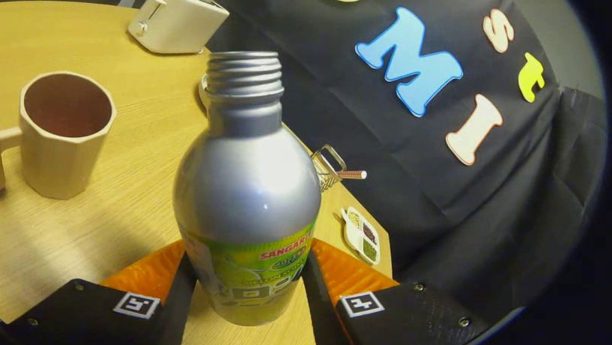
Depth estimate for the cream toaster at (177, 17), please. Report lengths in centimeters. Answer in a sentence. Its depth is about 33.3 cm.
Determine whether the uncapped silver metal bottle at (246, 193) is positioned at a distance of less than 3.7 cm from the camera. No
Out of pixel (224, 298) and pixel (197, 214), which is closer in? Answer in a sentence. That's pixel (197, 214).
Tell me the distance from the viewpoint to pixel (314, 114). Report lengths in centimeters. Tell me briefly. Depth: 74.2 cm.
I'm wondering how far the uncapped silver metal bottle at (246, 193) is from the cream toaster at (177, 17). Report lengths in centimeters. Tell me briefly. Roughly 48.3 cm in a straight line.
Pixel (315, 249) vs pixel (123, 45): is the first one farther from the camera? No
